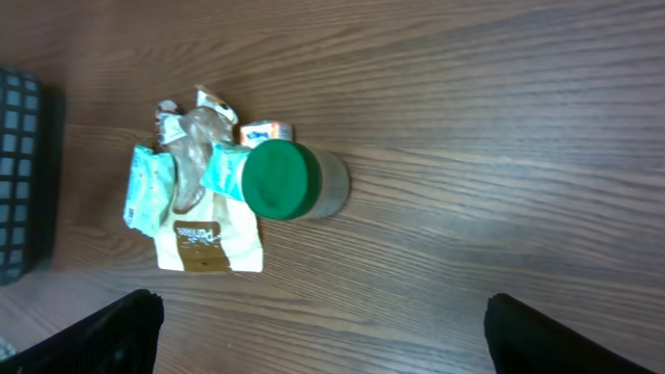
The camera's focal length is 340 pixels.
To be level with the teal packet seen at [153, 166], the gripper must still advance 0.312 metres.
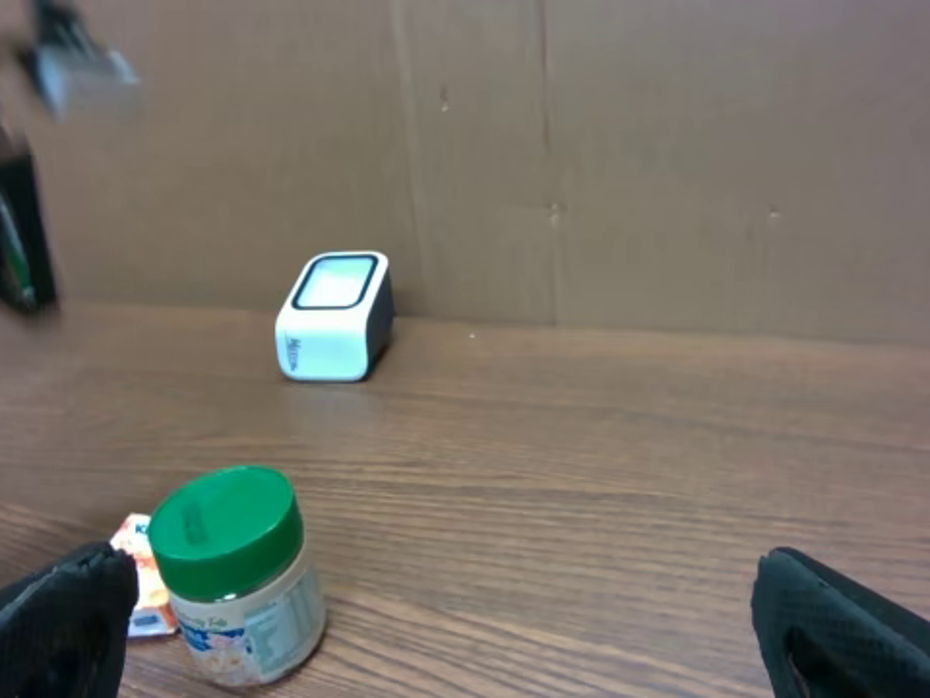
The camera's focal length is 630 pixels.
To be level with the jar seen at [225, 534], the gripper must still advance 0.140 metres.
